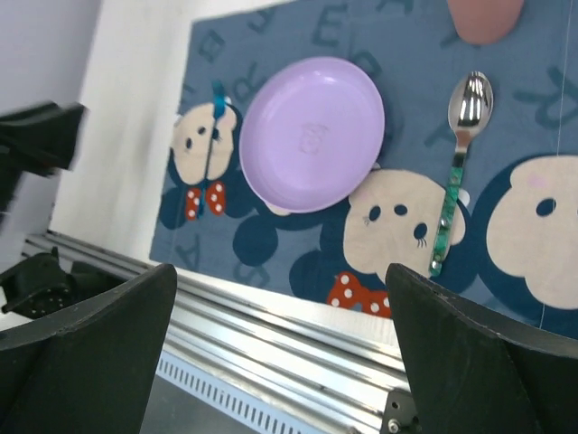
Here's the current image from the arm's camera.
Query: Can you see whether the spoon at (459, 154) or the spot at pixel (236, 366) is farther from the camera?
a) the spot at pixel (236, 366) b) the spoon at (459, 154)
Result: a
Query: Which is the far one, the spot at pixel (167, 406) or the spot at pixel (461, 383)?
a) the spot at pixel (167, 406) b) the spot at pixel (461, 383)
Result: a
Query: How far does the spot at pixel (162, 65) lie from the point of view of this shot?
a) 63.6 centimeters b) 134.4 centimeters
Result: a
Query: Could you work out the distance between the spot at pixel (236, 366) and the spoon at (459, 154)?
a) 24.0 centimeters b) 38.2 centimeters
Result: b
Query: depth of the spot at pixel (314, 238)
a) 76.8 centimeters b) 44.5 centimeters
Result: b
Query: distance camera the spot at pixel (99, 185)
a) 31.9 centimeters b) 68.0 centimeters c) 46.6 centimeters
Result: b
